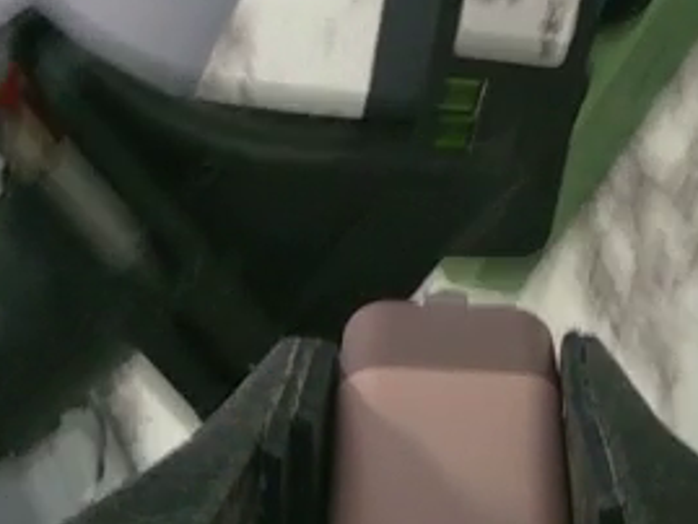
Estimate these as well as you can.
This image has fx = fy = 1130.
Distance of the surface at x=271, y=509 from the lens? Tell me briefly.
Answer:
Estimated at 9.1 centimeters.
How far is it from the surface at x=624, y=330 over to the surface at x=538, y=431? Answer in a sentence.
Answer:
It's about 30.9 centimeters.
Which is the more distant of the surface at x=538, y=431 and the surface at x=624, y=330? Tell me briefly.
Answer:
Farther: the surface at x=624, y=330
